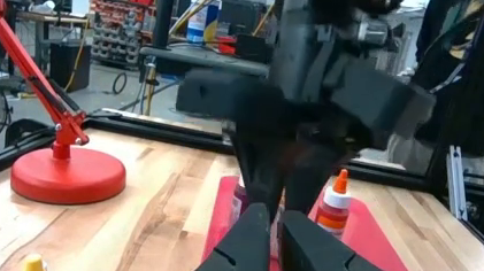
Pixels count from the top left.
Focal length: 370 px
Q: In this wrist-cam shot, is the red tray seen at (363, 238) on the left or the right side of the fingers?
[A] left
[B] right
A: [B] right
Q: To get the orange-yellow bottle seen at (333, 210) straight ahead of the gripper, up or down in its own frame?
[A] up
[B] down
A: [B] down
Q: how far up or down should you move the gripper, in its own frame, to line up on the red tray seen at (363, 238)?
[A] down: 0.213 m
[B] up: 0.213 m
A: [A] down: 0.213 m
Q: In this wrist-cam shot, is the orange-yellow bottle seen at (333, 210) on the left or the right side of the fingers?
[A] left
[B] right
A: [B] right
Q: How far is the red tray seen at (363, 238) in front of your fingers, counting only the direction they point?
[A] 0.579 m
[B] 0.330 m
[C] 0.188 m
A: [B] 0.330 m
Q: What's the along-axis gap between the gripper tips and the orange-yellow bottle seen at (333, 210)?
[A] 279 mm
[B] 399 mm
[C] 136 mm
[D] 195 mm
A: [A] 279 mm
